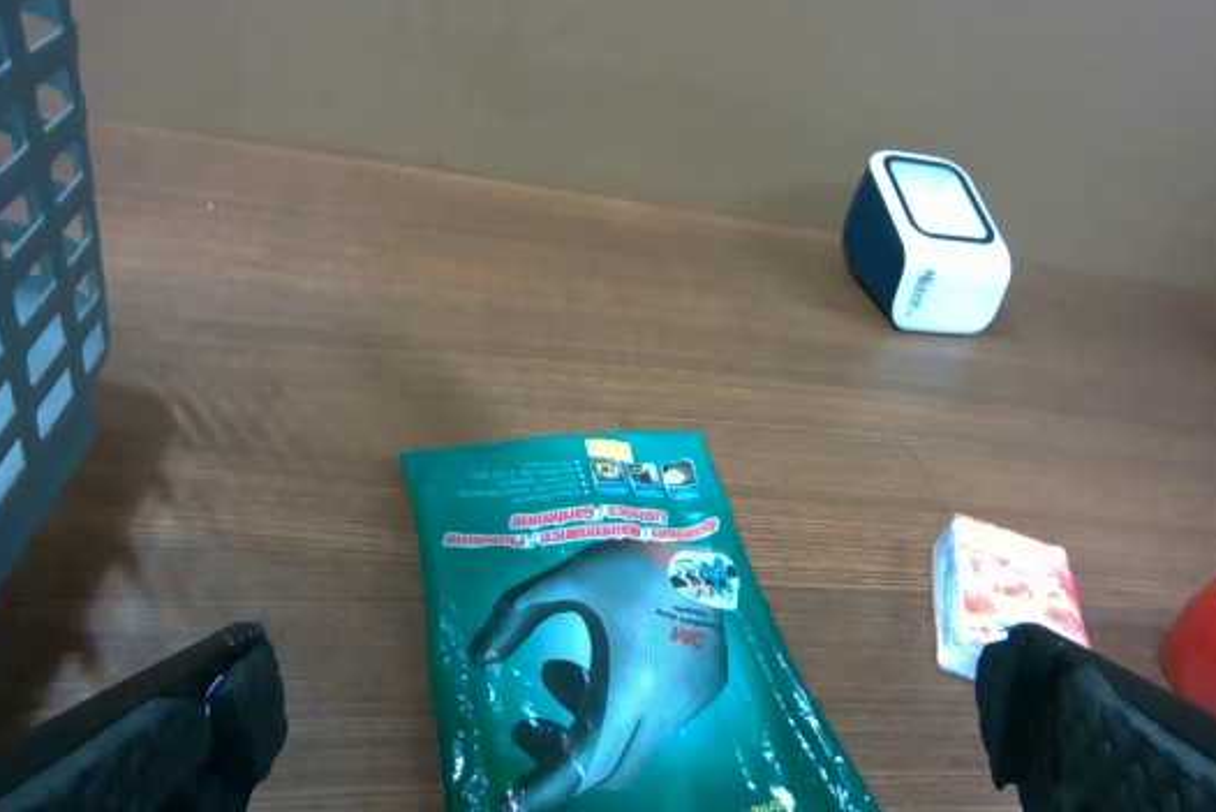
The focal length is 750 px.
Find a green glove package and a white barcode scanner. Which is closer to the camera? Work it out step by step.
Green glove package: at (623, 699), depth ≈ 24.4 cm
White barcode scanner: at (925, 246), depth ≈ 50.6 cm
Depths: 24.4 < 50.6
Closer to the camera: green glove package
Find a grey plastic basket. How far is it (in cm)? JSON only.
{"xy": [5, 334], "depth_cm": 21.3}
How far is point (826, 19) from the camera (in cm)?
54.3
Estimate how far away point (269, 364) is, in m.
0.37
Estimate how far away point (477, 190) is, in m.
0.57
